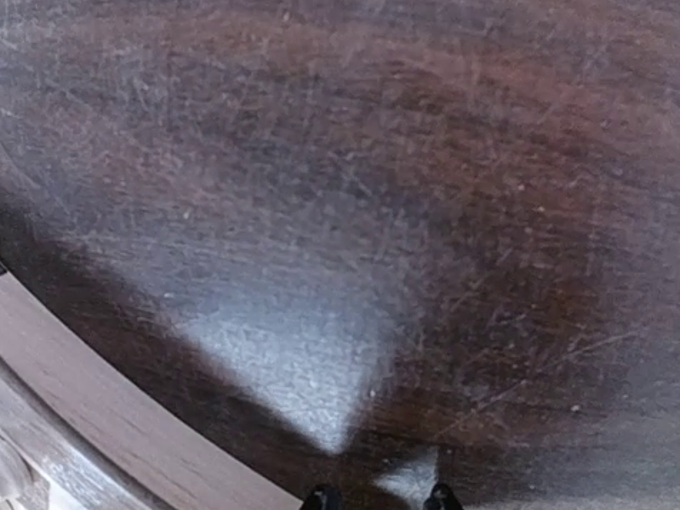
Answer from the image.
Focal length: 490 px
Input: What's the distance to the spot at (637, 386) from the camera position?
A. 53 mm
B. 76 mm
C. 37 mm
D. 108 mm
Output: B. 76 mm
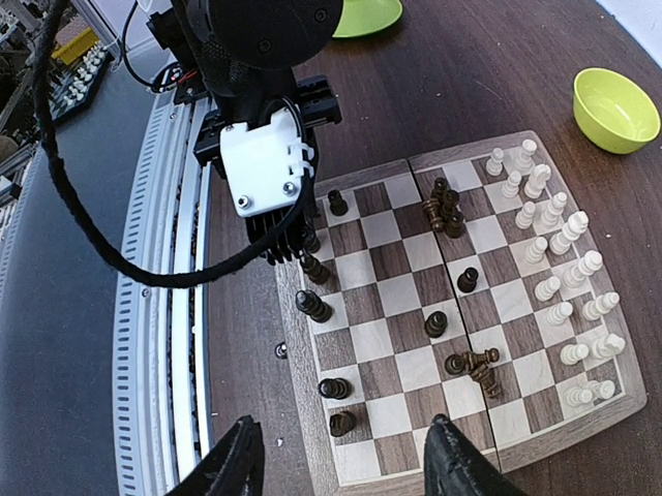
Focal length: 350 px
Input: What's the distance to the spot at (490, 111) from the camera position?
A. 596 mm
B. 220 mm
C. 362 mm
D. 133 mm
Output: C. 362 mm
